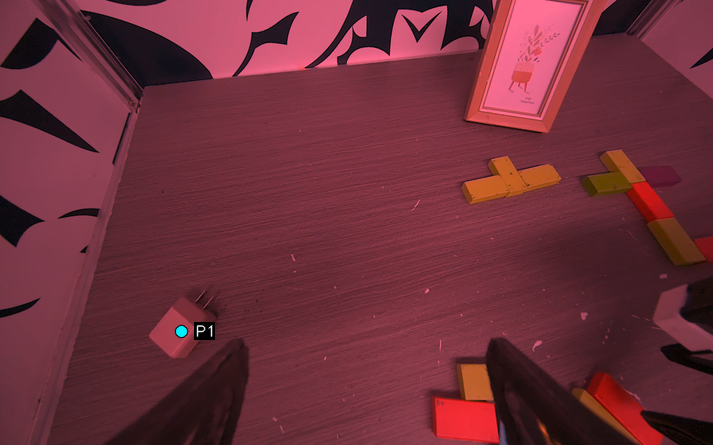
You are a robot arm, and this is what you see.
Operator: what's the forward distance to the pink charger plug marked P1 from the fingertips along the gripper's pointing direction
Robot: 5 in from the fingertips.
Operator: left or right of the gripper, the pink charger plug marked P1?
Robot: It's left for the pink charger plug marked P1.
